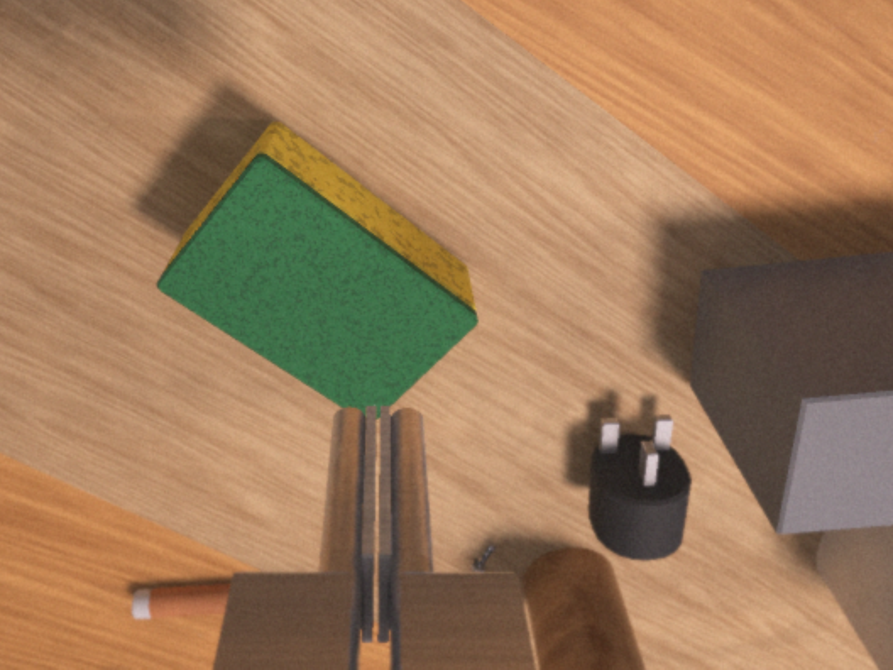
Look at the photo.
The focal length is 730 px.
Question: Should the TCP slide left or right to align with the bolt located at (482, 560)? Answer in JSON.
Answer: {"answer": "right"}

Question: Estimate the gripper-frame move that brings the fingertips to point (513, 505). In centimeters, please. Answer in JSON. Count right and up and forward as positive.
Answer: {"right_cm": 5.9, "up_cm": -16.3, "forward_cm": 13.7}

Question: In order to align with the sponge located at (320, 276), should the arm translate left or right? Answer in JSON.
Answer: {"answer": "left"}

Question: Looking at the gripper, is the marker located at (180, 601) off to its left or its right? Answer in JSON.
Answer: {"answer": "left"}

Question: What's the lateral misalignment of the cylinder located at (579, 613) relative to the jaws in centimeters? Answer in JSON. Positive means right.
Answer: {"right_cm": 8.5}

